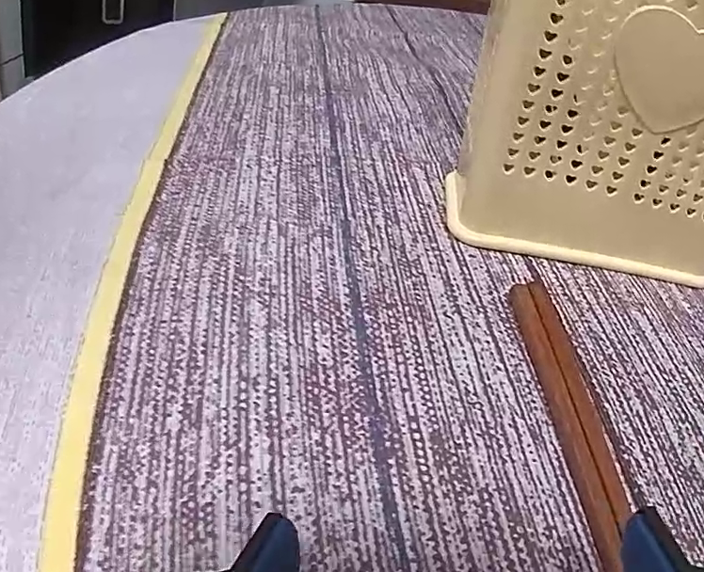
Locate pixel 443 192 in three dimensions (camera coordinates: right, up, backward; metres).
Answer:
(0.043, 0.046, -0.275)

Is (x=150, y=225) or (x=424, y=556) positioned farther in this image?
(x=150, y=225)

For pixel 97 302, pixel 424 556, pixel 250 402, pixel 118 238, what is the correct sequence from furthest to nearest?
pixel 118 238 → pixel 97 302 → pixel 250 402 → pixel 424 556

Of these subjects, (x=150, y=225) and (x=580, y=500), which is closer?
(x=580, y=500)

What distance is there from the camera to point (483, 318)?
0.21 m

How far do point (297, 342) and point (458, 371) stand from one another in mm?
54

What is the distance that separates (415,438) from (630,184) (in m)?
0.14

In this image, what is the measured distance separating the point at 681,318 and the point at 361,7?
0.48 m

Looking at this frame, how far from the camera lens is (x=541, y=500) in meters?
0.15

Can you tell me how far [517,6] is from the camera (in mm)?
178

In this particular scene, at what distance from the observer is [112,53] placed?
1.342ft

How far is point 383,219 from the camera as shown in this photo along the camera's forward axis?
0.25 metres

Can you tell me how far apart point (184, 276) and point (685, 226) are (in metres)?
0.21

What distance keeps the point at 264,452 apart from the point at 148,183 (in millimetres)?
158

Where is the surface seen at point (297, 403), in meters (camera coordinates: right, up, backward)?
(-0.017, -0.035, -0.170)

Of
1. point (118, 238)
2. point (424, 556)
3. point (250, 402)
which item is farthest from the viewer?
point (118, 238)

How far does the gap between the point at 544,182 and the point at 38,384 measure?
0.20m

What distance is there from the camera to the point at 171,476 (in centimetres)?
14.7

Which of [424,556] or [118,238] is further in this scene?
[118,238]

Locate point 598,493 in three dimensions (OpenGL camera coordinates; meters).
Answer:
(0.070, -0.059, -0.148)

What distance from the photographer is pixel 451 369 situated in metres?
0.19

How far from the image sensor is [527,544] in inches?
5.43

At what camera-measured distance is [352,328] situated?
0.645 feet
